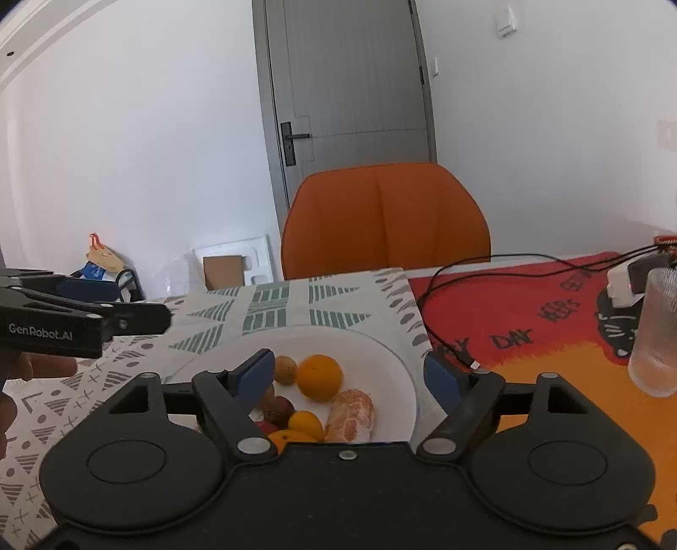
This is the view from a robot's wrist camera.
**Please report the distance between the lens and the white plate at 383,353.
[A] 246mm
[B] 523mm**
[A]

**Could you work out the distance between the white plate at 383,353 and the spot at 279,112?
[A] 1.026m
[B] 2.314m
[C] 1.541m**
[C]

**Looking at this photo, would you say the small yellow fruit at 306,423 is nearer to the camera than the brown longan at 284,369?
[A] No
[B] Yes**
[B]

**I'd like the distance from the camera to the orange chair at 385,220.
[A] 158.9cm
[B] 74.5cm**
[B]

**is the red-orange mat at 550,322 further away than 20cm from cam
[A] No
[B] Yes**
[B]

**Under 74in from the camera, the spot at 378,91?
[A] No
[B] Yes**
[B]

